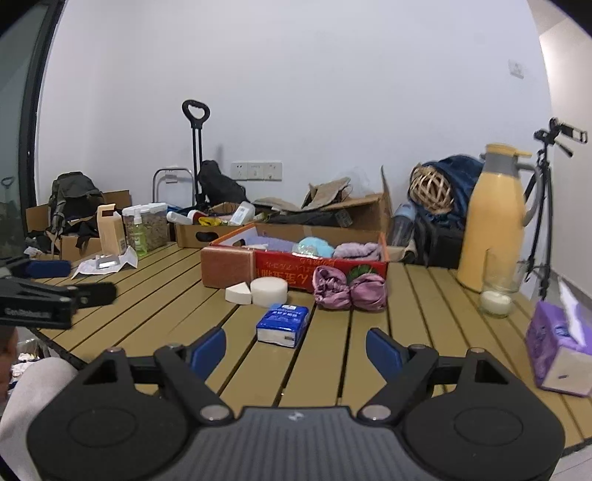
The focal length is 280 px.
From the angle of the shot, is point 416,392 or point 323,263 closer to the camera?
point 416,392

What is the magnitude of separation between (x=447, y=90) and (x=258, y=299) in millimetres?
1192

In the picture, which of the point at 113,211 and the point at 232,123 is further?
the point at 232,123

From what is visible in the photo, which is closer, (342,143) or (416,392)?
(416,392)

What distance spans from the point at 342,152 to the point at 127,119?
1.289 metres

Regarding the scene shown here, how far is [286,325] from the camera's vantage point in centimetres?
33.7

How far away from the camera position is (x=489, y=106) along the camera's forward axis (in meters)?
0.852

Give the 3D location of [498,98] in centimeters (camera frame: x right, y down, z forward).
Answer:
(92.3, -77.5, 82.3)

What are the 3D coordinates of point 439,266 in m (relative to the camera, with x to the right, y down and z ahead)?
(0.365, -0.004, 0.644)

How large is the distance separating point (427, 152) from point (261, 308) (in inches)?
39.99

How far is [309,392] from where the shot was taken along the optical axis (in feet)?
0.844

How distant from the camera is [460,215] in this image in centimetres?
87.2

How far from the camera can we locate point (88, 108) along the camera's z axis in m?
1.271

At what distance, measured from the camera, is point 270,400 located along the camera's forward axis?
0.245 m

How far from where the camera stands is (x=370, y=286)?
391mm

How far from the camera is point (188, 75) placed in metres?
1.111

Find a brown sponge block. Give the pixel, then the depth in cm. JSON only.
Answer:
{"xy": [226, 266], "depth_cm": 46.2}

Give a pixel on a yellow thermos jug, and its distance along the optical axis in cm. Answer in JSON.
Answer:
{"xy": [494, 222], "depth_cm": 42.2}

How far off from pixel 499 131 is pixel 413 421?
4.522 ft
